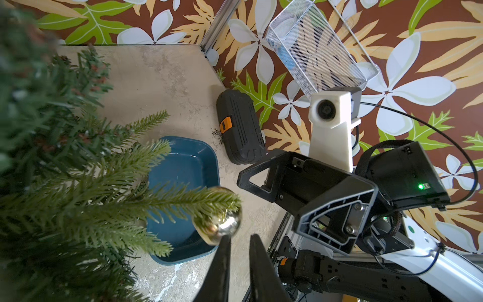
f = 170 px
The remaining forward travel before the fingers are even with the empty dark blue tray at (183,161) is 33 cm.
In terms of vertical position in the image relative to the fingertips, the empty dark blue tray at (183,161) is further up.
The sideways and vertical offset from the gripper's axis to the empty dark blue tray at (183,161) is 15 cm left and 14 cm down.
